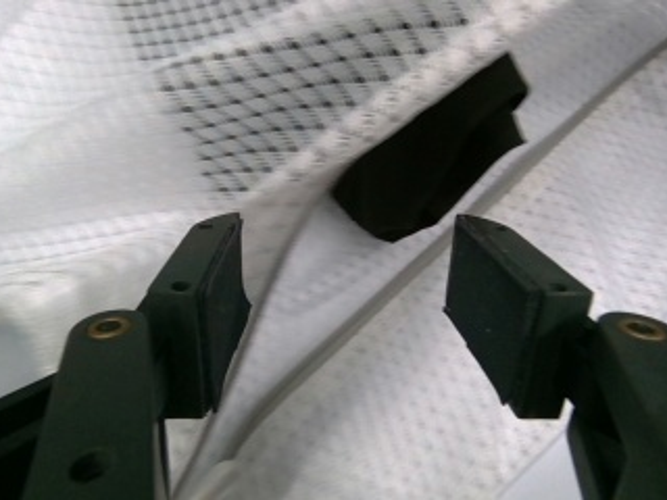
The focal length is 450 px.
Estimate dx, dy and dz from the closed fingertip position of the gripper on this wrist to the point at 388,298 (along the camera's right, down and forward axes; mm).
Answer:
(17, 18, 73)

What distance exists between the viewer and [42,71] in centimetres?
20.5

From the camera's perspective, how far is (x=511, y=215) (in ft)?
0.67

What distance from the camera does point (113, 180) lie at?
0.607 feet

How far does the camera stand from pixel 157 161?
18.5cm

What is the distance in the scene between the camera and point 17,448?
0.208 feet

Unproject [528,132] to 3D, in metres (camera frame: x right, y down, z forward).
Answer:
(0.095, -0.057, 0.223)

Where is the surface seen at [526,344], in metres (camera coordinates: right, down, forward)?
(0.030, 0.015, 0.073)

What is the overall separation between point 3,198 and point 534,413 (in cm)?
20.4

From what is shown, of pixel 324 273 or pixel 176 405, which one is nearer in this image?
pixel 176 405

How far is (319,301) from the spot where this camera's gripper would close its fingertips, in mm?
75

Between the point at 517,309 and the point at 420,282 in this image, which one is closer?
the point at 517,309

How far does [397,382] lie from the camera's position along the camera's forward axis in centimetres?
17.3

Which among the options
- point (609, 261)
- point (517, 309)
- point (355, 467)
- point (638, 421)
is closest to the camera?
point (638, 421)

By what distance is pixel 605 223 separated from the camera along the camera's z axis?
206 millimetres

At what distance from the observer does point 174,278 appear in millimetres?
79

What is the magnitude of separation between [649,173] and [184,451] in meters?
0.24

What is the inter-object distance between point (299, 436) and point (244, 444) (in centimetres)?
2.0

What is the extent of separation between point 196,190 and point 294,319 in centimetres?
6.7

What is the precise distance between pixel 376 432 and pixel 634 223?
150 mm

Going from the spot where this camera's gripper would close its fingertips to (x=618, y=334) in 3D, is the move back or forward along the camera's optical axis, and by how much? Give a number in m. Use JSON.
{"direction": "back", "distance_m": 0.047}

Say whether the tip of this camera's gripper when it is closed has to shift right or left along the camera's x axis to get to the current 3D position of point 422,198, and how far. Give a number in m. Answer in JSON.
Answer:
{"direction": "right", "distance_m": 0.027}

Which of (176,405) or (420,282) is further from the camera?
(420,282)

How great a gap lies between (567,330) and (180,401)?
65 mm

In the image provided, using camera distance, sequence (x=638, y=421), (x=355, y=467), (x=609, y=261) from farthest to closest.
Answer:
(x=609, y=261)
(x=355, y=467)
(x=638, y=421)

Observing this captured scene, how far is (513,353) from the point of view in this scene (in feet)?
0.25

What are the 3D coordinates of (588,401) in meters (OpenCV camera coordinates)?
(0.037, 0.022, 0.066)
